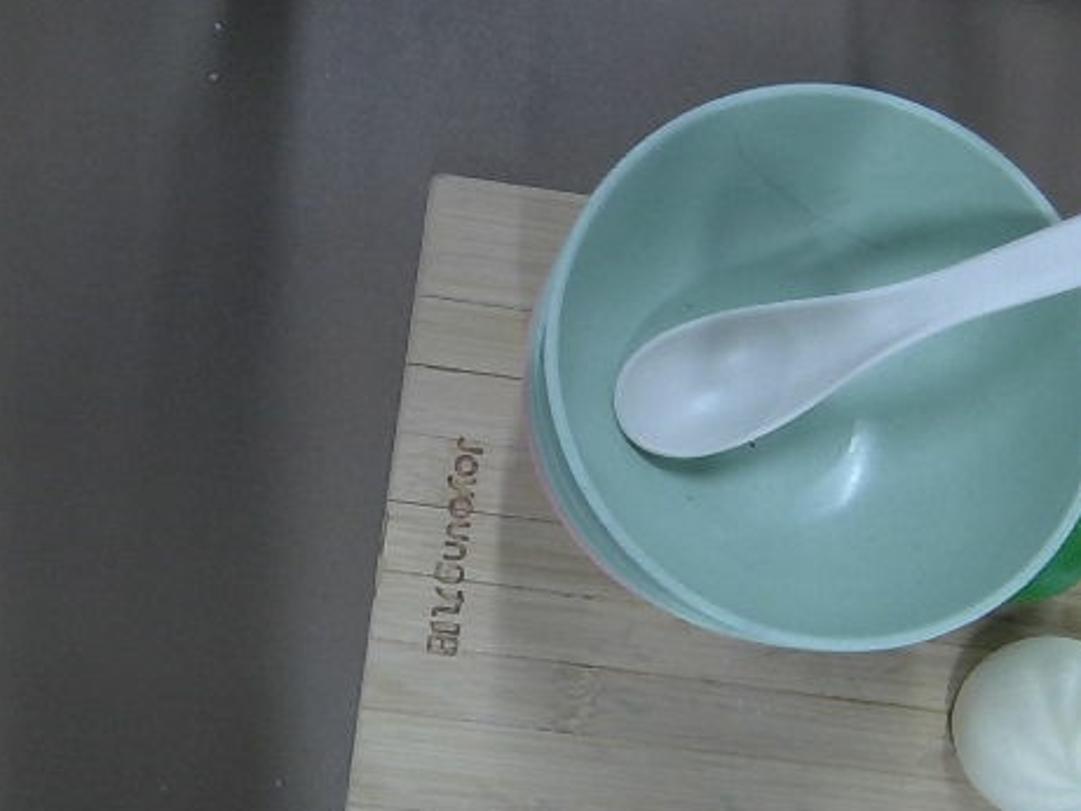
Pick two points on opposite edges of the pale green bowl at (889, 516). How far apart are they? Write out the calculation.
Real size ≈ 13.4 cm
Edge pixels: (823, 87), (823, 648)
Size in the image = 648 − 87 = 561 px
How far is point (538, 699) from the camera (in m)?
0.354
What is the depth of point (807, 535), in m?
0.299
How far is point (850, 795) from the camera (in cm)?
35.9
